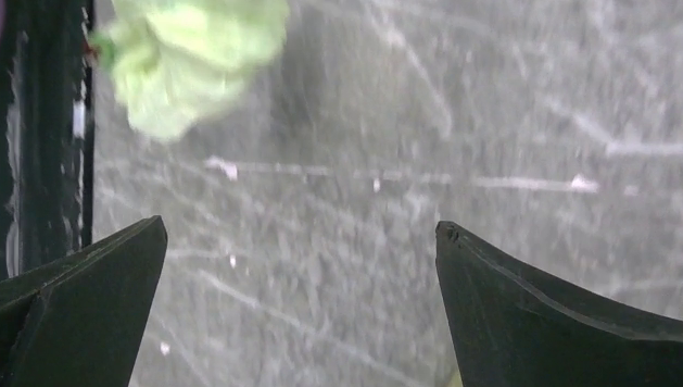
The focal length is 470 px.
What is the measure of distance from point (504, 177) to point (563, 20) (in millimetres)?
132

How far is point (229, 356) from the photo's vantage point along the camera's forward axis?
426 mm

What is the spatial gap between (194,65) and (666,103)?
0.36 meters

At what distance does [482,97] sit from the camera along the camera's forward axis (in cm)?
38.5

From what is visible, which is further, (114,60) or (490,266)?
(114,60)

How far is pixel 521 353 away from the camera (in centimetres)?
9.1

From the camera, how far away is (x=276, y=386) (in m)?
0.43

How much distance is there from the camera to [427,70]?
38.5 centimetres

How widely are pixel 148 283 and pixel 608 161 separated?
37.0 cm

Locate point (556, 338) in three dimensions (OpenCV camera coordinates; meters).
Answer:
(0.034, 0.023, 0.078)

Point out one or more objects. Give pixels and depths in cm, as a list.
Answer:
- bag (191, 11): 18.1 cm

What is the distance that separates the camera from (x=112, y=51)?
22.5 cm

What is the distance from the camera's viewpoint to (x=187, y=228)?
41.4 cm

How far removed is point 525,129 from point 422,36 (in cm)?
11.2

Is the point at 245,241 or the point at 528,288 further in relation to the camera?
the point at 245,241

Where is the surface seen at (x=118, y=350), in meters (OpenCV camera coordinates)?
(-0.057, 0.040, 0.118)

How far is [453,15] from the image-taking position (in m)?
0.38

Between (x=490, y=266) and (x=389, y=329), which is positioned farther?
(x=389, y=329)
